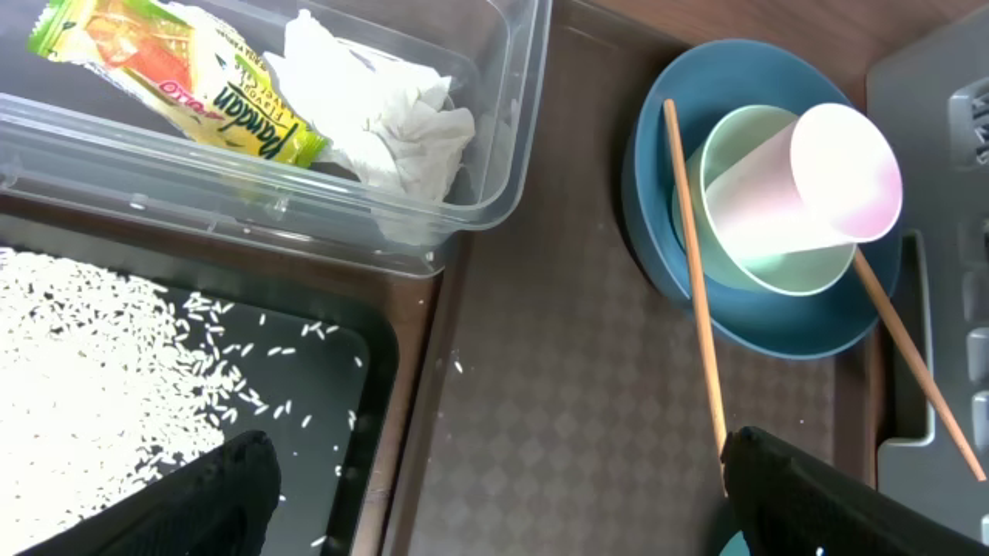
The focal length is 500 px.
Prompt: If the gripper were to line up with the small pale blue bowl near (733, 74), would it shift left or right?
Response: right

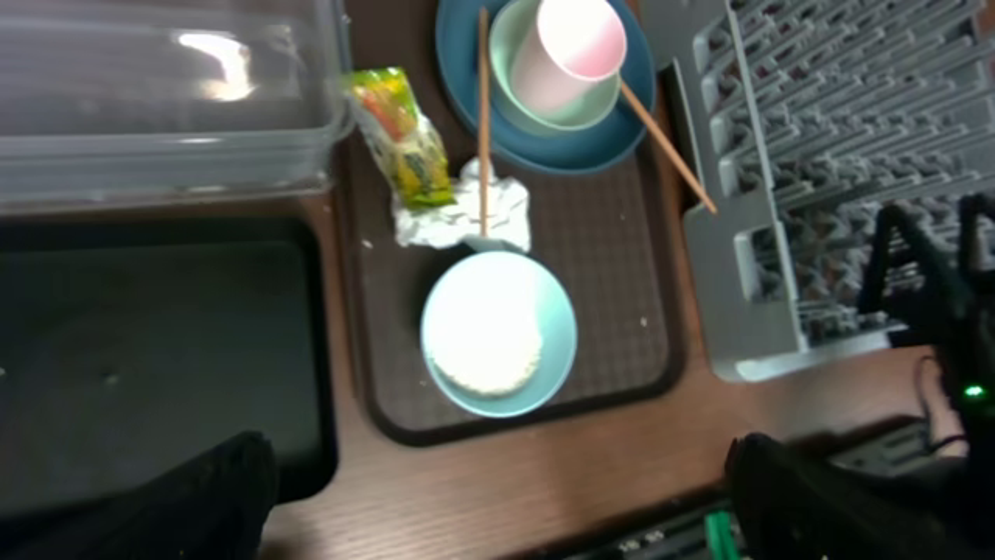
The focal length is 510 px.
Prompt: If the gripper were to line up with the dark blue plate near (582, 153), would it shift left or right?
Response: right

